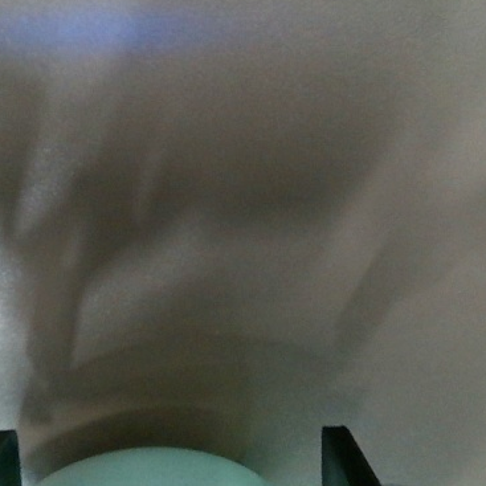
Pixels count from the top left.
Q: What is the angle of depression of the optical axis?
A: approx. 55 deg
